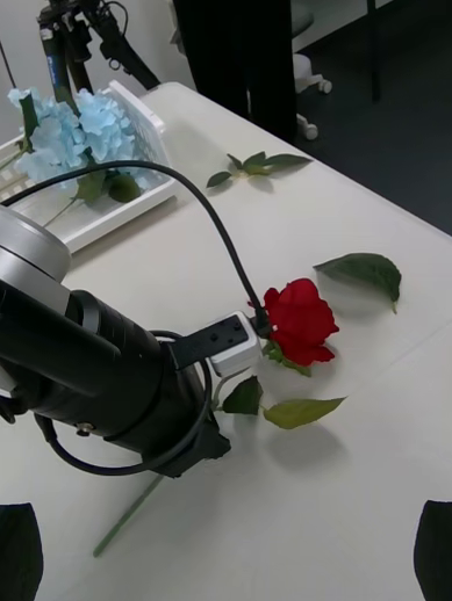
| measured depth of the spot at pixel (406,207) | 161 centimeters |
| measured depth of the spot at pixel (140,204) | 68 centimeters |
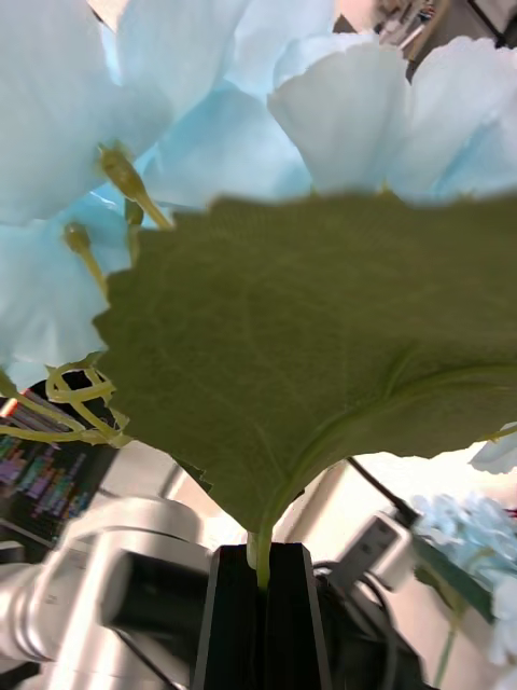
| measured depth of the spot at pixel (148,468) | 235 centimeters |
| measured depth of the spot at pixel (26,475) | 172 centimeters |
